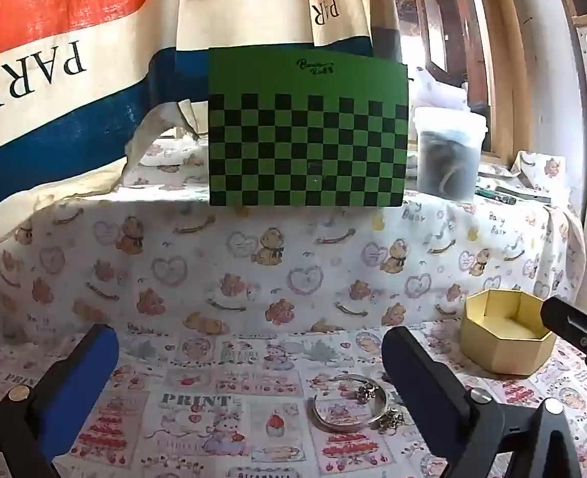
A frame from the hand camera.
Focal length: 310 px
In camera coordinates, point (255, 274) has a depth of 11.5 in.
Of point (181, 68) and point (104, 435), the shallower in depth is point (104, 435).
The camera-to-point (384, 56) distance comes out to 11.2 in.
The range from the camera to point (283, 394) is 9.0 in.
